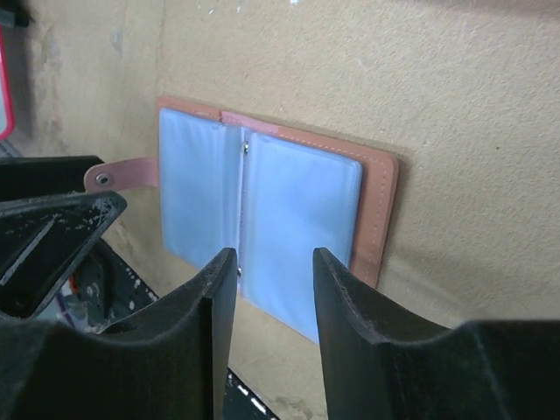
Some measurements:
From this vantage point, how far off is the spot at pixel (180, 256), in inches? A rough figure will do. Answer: 10 in.
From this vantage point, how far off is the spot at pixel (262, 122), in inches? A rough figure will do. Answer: 7 in.
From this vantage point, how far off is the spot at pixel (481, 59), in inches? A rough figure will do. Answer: 5 in.
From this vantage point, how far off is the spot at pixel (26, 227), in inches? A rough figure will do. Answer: 7 in.
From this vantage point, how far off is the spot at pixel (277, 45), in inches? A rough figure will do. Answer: 7 in.
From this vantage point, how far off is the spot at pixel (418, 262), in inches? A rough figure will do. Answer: 6 in.
